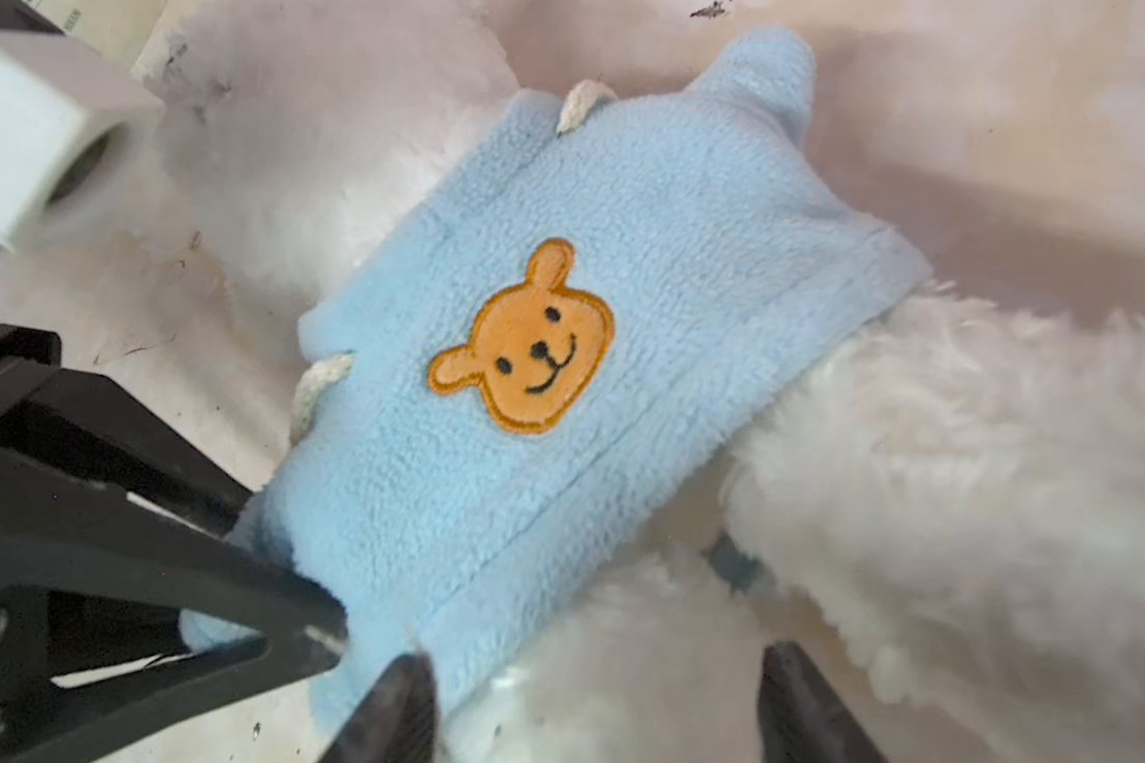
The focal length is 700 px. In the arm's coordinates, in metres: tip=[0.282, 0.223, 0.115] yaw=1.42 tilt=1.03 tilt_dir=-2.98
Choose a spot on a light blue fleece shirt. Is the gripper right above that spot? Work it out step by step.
Light blue fleece shirt: at (451, 521)
Spot straight below the gripper: (773, 680)
Gap right in the image ≈ -0.040 m
Gap up in the image ≈ 0.026 m
Image right, in the arm's axes = (cos(yaw), sin(yaw)) = (cos(1.42), sin(1.42)) = (0.150, 0.989)
Image up, in the arm's axes = (-sin(yaw), cos(yaw)) = (-0.989, 0.150)
Move = gap right * image right + gap up * image up = -0.040 * (0.150, 0.989) + 0.026 * (-0.989, 0.150) = (-0.032, -0.036) m
Target = tip + move = (0.282, 0.223) + (-0.032, -0.036) = (0.250, 0.187) m
Distance to move = sqrt((-0.032)^2 + (-0.036)^2) = 0.048 m
Lined up (within 0.02 m)? 0.048 >= 0.02, so no
